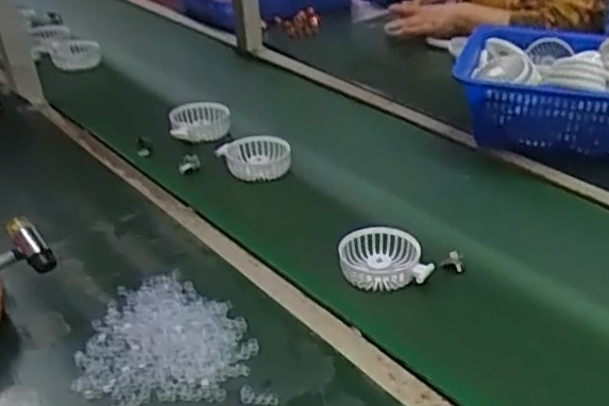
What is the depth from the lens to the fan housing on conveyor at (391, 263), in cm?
79.4
